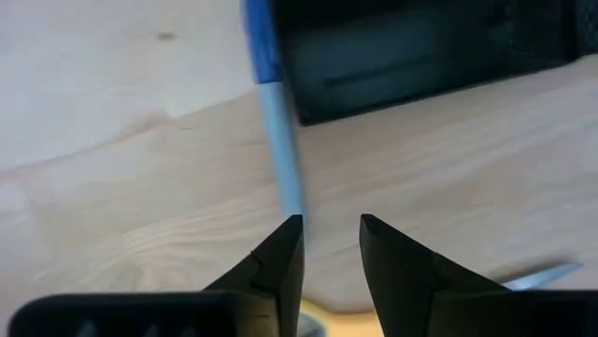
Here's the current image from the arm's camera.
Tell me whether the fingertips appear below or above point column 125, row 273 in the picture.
Above
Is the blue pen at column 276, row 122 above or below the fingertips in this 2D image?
Above
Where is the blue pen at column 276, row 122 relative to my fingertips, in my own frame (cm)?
Left: 2.3 cm; up: 2.8 cm; forward: 5.0 cm
